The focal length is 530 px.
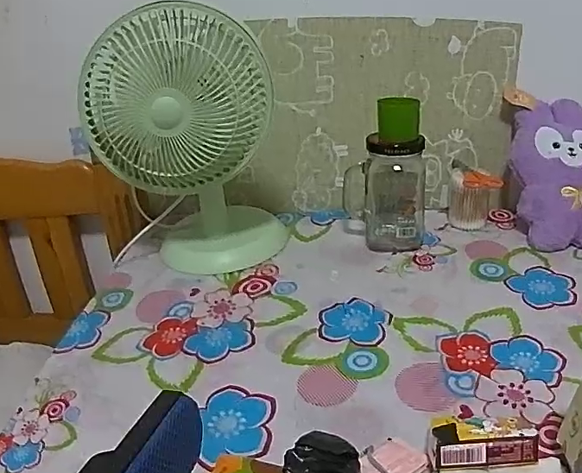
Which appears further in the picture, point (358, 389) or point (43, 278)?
point (43, 278)

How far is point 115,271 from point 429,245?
0.413 meters

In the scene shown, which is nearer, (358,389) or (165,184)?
(358,389)

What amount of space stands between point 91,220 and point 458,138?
596mm

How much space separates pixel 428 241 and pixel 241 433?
1.255 feet

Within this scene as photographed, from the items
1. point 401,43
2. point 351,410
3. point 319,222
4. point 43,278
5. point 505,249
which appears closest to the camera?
point 351,410

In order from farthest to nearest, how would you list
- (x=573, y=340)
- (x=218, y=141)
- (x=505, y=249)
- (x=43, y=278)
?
(x=43, y=278) → (x=505, y=249) → (x=218, y=141) → (x=573, y=340)

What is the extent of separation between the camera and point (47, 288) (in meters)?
0.882

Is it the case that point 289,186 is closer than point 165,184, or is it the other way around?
point 165,184

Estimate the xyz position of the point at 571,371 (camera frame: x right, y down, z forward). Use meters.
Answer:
(0.246, 0.123, 0.416)

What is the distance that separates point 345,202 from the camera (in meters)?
0.790

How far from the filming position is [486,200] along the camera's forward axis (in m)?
0.686

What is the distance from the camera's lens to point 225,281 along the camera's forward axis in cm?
63.0

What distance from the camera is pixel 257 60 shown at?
52.5 cm

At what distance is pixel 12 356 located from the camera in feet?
2.170

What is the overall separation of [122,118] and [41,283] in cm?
49.8

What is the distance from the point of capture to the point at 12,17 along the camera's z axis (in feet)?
2.355

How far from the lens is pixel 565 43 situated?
2.130ft

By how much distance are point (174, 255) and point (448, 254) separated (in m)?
0.348

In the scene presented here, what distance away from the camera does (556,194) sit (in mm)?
608

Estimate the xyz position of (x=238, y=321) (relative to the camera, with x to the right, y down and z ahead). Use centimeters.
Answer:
(-5.6, 8.7, 55.0)

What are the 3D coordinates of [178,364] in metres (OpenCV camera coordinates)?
(-0.111, 0.120, 0.493)

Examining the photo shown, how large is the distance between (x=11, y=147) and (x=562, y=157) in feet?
2.793
